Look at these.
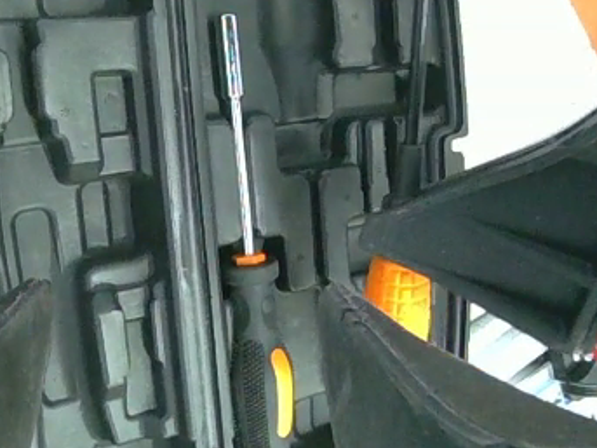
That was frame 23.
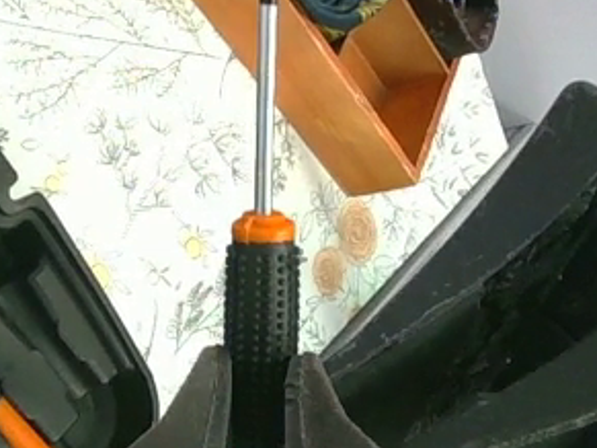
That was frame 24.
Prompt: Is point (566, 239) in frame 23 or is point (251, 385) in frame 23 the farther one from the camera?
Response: point (251, 385) in frame 23

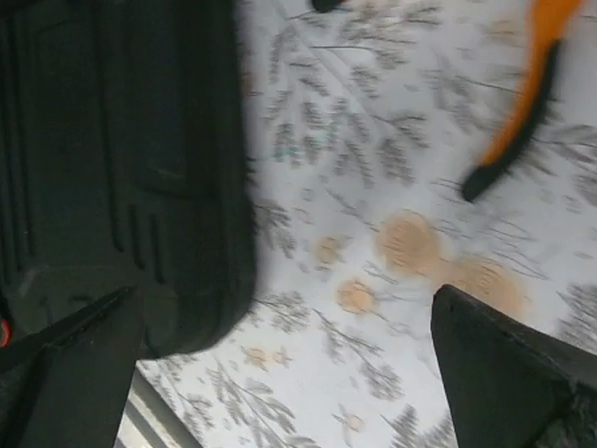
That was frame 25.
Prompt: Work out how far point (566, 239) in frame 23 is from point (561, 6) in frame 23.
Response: approximately 9.8in

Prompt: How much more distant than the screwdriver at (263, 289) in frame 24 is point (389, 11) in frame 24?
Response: approximately 13.1in

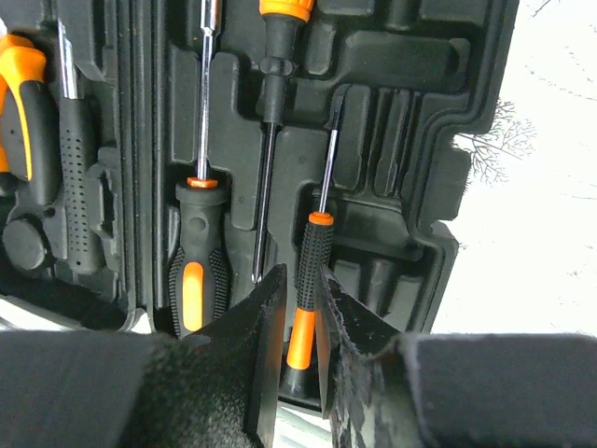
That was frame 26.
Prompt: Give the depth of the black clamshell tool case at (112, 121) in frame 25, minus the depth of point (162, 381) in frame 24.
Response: -4.5in

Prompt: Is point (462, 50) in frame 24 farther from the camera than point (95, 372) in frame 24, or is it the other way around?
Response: point (462, 50) in frame 24

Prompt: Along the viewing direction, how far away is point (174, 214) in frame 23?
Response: approximately 10.2in

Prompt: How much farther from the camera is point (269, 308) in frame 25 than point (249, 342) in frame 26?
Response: 8.3in

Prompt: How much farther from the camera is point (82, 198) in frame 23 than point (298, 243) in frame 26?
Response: 3.6in

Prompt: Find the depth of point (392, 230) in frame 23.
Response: approximately 10.0in

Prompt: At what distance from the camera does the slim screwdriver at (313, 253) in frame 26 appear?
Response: approximately 6.5in

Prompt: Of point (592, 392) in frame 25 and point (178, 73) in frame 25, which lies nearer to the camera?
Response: point (592, 392) in frame 25

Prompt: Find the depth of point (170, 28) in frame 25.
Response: approximately 8.7in

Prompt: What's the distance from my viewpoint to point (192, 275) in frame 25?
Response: approximately 9.1in

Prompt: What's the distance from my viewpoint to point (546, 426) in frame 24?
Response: approximately 5.6in

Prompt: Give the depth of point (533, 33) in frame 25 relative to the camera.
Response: approximately 8.0in

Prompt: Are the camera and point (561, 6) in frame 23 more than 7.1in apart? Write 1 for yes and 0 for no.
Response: 1

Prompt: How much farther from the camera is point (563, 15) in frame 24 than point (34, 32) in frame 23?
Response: 16.0in

